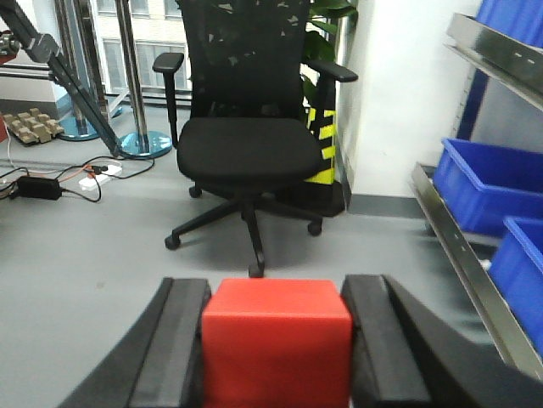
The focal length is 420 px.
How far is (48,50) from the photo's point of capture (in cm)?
175.3

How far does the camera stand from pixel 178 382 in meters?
0.075

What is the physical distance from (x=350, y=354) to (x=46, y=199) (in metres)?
2.116

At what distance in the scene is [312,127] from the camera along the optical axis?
172.2 cm

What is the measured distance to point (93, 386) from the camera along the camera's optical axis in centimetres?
7.0

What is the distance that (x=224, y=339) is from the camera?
9.4 centimetres

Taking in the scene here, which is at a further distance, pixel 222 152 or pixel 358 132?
pixel 358 132

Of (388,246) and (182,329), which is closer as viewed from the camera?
(182,329)

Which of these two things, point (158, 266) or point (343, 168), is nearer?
point (158, 266)

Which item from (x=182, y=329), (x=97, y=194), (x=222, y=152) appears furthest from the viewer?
(x=97, y=194)

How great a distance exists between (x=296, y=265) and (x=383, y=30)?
94.3 centimetres

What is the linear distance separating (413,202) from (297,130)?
682 mm

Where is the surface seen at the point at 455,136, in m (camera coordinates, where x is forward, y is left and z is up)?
(1.628, -0.704, 0.202)

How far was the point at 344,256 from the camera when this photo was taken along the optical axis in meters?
1.690

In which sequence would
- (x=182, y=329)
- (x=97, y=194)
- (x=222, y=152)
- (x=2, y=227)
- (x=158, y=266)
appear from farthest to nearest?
1. (x=97, y=194)
2. (x=2, y=227)
3. (x=158, y=266)
4. (x=222, y=152)
5. (x=182, y=329)

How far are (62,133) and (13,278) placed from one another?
1.196m

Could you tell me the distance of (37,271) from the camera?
1.530 m

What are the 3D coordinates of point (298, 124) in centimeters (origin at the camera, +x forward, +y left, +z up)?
(164.2, -10.2, 25.2)

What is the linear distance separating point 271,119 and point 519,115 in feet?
3.109

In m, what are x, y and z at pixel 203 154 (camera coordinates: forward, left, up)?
(1.394, 0.229, 0.115)

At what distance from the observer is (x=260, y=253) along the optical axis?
155.2 centimetres

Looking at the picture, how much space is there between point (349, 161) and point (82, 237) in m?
1.191

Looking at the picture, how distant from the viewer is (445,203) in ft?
4.614
